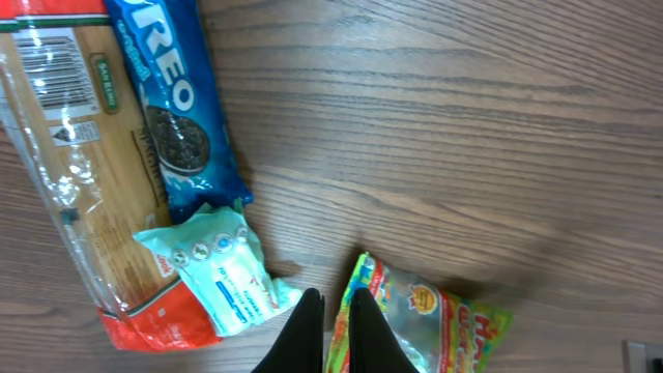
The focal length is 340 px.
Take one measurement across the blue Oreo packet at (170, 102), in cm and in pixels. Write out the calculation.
Real size ≈ 4.4 cm
Opposite edges: (143, 111), (216, 89)
Apparent size = √((216 − 143)² + (111 − 89)²) = 76 px
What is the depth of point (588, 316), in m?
0.373
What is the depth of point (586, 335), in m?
0.385
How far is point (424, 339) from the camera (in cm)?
28.2
